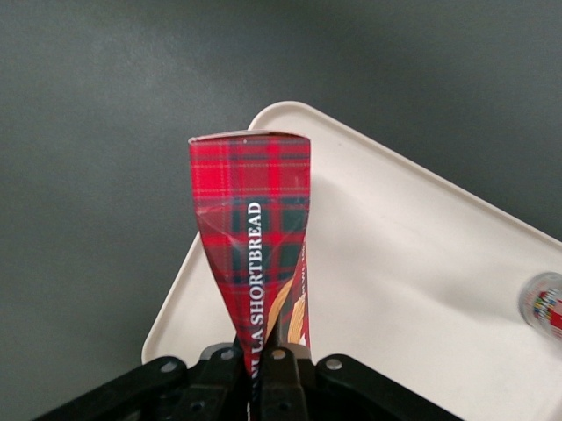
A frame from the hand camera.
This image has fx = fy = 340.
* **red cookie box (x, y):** (x=255, y=254)
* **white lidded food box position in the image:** not in this picture
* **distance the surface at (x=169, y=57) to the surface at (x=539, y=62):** 286 mm
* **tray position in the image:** (x=414, y=262)
